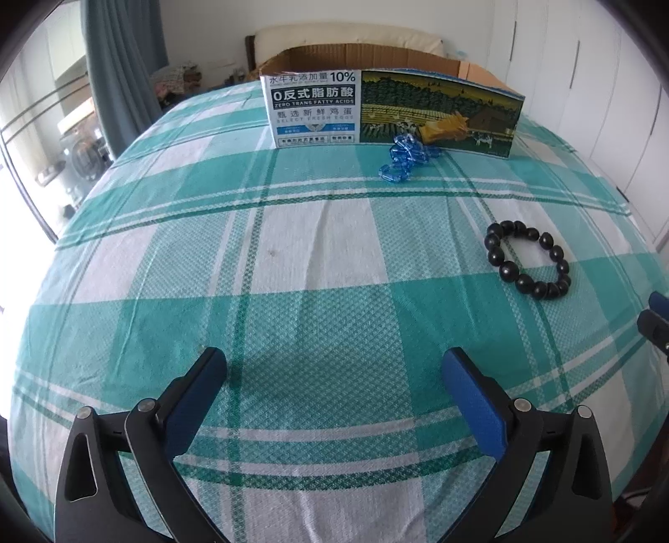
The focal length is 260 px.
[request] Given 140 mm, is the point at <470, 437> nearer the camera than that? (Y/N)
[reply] Y
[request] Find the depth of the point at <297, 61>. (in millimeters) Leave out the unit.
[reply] 288
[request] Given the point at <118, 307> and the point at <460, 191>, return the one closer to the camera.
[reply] point at <118, 307>
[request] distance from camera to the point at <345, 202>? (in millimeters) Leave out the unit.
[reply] 178
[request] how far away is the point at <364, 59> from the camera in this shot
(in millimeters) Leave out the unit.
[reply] 291
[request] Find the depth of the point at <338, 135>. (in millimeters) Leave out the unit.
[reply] 226
